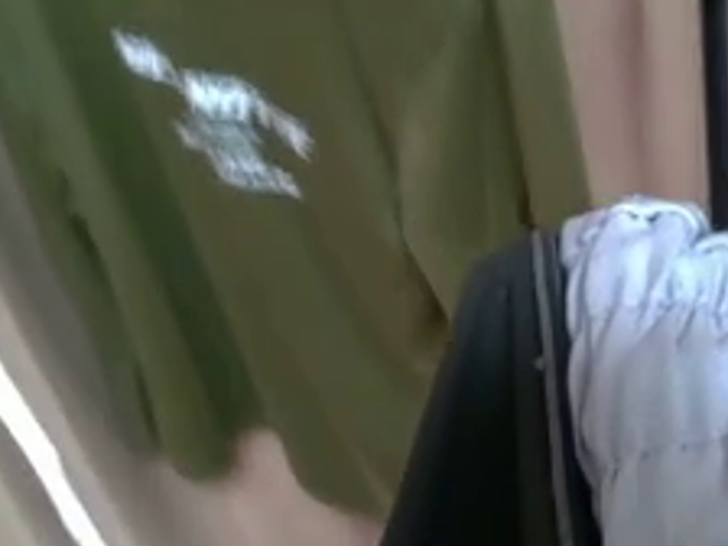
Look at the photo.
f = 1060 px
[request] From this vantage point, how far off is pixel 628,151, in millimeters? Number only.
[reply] 1022
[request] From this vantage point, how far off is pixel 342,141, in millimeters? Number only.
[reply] 586
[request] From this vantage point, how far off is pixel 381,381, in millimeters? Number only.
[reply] 709
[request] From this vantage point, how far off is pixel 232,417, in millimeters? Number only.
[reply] 886
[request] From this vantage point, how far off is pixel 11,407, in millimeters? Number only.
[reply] 881
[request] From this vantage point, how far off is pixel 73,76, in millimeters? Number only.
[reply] 706
